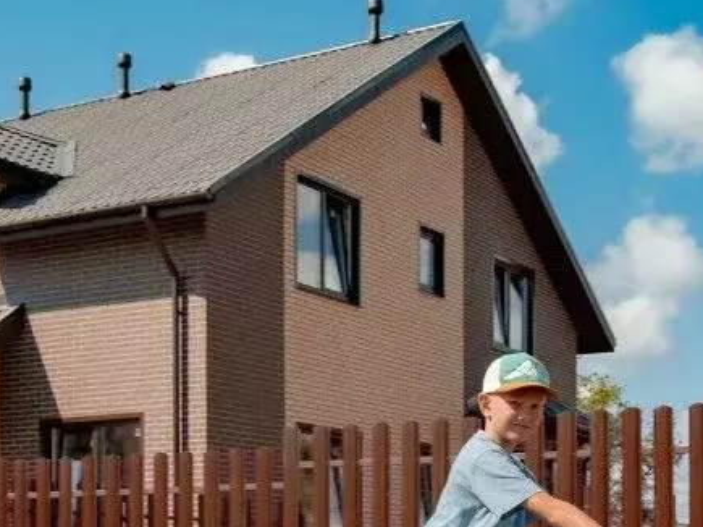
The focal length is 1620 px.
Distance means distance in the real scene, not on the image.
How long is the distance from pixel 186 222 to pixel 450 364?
6.75 m

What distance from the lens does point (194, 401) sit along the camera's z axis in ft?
63.2

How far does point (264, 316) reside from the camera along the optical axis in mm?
20588

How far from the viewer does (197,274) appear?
1955 cm

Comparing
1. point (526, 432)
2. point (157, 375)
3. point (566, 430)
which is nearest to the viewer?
point (526, 432)

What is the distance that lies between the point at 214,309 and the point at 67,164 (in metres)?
3.83

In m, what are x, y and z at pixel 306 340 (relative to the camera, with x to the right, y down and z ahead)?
(-0.60, 1.02, 21.54)

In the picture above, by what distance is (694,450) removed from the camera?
1114 centimetres

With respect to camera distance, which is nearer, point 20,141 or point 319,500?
point 319,500

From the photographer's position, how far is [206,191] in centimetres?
1850

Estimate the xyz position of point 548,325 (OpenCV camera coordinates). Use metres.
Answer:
(3.51, 1.11, 28.89)

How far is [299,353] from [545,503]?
53.1 feet

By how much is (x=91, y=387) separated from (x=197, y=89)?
644 centimetres

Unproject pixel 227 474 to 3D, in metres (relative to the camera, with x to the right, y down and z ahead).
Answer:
(-1.04, 1.75, 13.44)

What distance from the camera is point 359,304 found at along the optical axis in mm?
22878

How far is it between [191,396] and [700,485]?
30.4 feet

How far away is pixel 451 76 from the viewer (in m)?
26.0

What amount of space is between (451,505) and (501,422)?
1.09 feet

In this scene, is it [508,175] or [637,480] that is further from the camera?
[508,175]

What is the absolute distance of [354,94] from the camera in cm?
2170

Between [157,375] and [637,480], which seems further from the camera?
[157,375]

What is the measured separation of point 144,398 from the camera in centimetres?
1968

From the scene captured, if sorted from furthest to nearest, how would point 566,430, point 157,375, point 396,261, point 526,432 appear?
point 396,261
point 157,375
point 566,430
point 526,432
